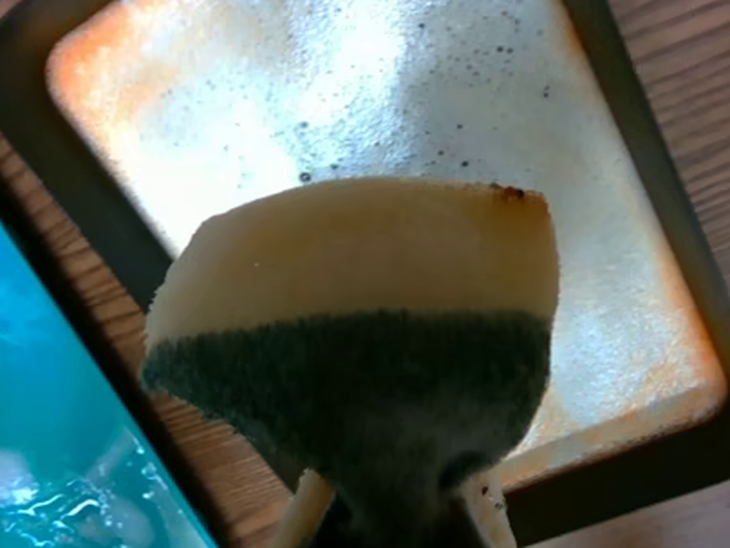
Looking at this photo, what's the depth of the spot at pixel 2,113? 20.2 centimetres or so.
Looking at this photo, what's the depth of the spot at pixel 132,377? 28.9 centimetres or so.
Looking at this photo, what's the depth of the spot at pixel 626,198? 21.2 centimetres or so.
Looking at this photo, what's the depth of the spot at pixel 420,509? 6.9 centimetres or so.
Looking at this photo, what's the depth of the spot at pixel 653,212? 21.2 centimetres or so.
